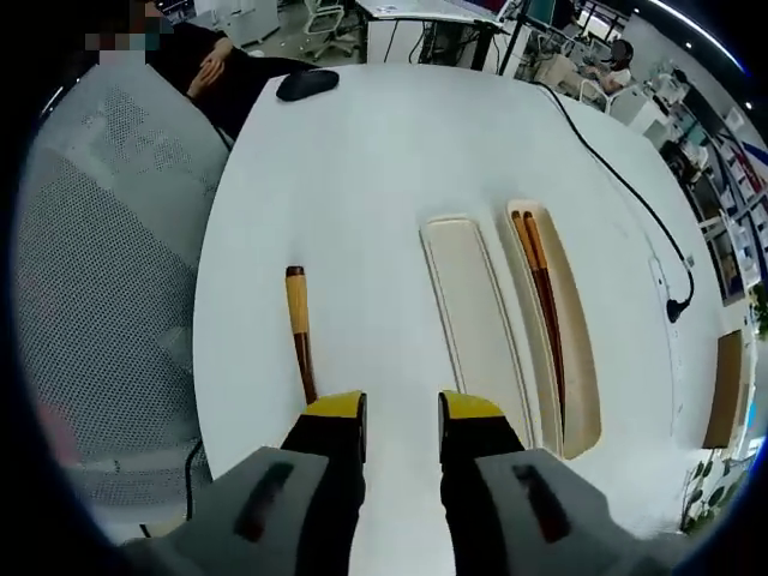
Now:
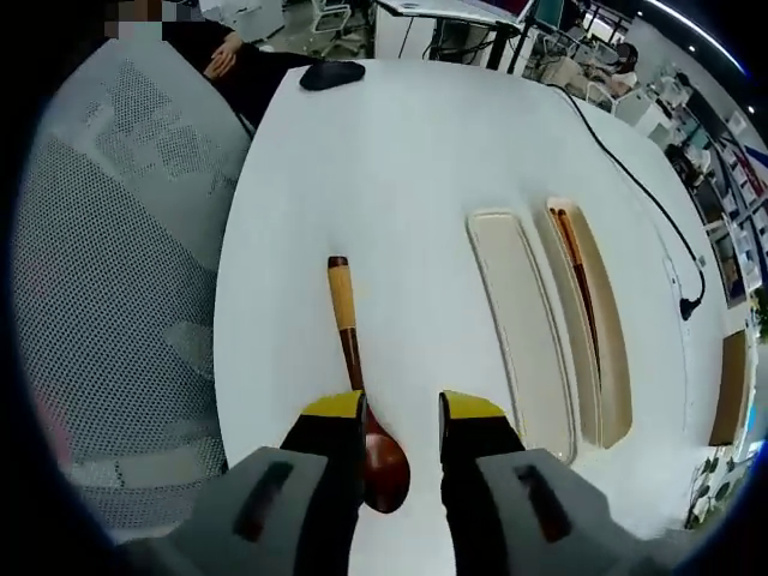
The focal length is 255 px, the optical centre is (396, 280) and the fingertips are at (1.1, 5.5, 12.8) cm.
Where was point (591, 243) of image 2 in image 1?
[557, 246]
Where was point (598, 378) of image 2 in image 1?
[557, 386]
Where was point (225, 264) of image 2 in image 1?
[205, 271]
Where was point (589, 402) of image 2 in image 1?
[549, 411]
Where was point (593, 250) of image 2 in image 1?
[559, 253]
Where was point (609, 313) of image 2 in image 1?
[574, 318]
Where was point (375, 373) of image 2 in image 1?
[327, 375]
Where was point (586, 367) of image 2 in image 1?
[545, 375]
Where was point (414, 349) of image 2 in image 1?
[363, 353]
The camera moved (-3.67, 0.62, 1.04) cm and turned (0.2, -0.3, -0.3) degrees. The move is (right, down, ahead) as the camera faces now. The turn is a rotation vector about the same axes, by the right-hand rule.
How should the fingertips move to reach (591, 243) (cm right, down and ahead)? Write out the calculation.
Same point in image 1: (557, 246)
Lens distortion: too large to triangulate
Depth ≈ 19.4 cm
Right of the camera ≈ 19.1 cm
Down from the camera ≈ -3.7 cm
From the fingertips = (right, down, depth) − fingertips = (19.1, -3.7, 19.4) − (1.1, 5.5, 12.8) = (18.0, -9.2, 6.6) cm
Between the fingers? no
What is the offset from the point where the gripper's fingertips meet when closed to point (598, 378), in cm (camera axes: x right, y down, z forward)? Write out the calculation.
Same point in image 1: (557, 386)
Lens distortion: too large to triangulate
Depth ≈ 15.4 cm
Right of the camera ≈ 17.2 cm
Down from the camera ≈ 8.4 cm
From the fingertips = (right, down, depth) − fingertips = (17.2, 8.4, 15.4) − (1.1, 5.5, 12.8) = (16.1, 2.9, 2.6) cm
Between the fingers? no
